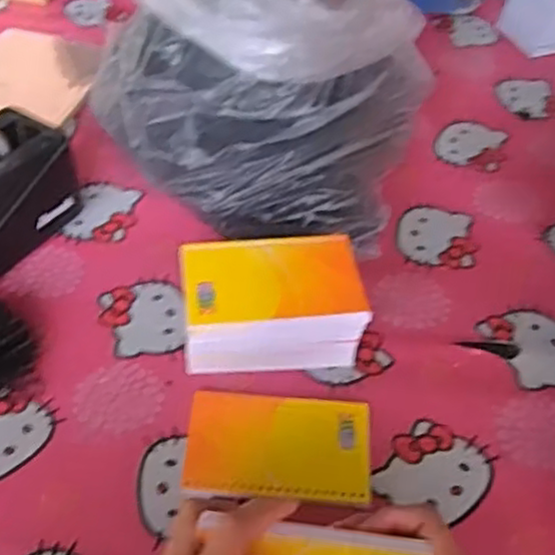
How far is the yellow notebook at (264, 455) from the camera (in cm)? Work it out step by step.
Endpoints: (186, 442), (370, 453)
Real size ≈ 13.2 cm
Size in the image = √((370 − 186)² + (453 − 442)²) = 184 px
Focal length ≈ 720 px
Depth = focal length × real size ÷ size in the image = 720 × 13.2 ÷ 184 = 51.7 cm
